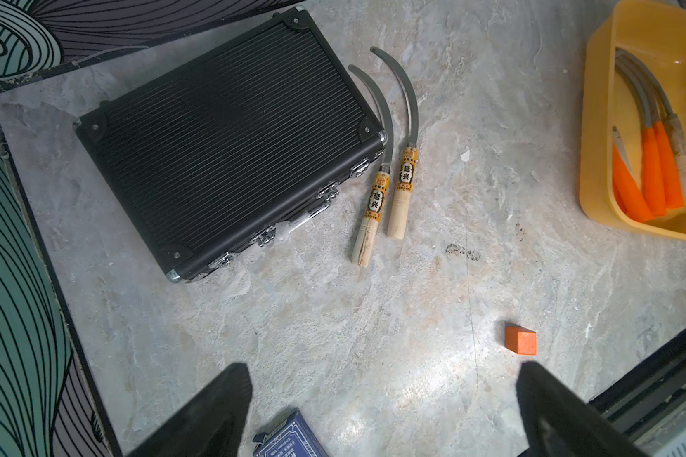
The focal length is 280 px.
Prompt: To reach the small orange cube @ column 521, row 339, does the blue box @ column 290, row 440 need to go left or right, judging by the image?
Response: right

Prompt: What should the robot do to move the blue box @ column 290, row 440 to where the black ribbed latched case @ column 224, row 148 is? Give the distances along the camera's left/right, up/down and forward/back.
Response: left: 7.3 centimetres, up: 32.9 centimetres, back: 1.2 centimetres

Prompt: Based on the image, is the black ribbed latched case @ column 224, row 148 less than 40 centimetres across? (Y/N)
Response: Y

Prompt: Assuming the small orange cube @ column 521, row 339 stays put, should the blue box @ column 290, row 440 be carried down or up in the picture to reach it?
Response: up

